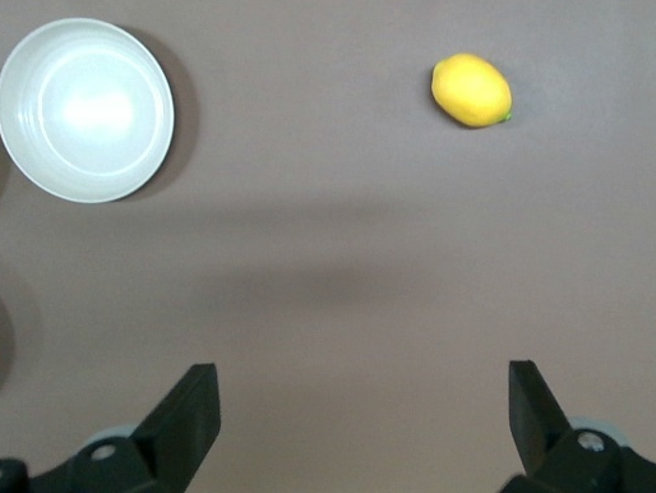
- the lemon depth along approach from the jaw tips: 342 millimeters
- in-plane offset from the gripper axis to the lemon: right: 85 millimeters, up: 121 millimeters
